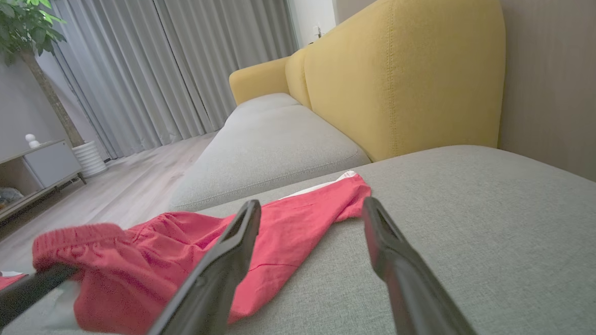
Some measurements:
How far away from the viewer does the spot at pixel 101,142 sit?
Options: 8.72 m | 3.55 m | 5.56 m | 2.26 m
3.55 m
Guess how far the spot at pixel 506,196 is from the lens.
Options: 0.28 m | 0.13 m | 0.06 m
0.28 m
Measure the spot at pixel 120,35 to the spot at pixel 318,122, straight line.
Options: 7.50 m | 5.11 m | 3.49 m
3.49 m
Need to know the nearer one: the spot at pixel 86,185 or the spot at pixel 120,35.
Options: the spot at pixel 120,35 | the spot at pixel 86,185
the spot at pixel 86,185
So how far is the spot at pixel 506,196 from the spot at pixel 86,185?
Options: 3.37 m | 1.55 m
3.37 m
Check: the spot at pixel 529,169 nearer than 0.51 m to camera?
Options: Yes | No
Yes
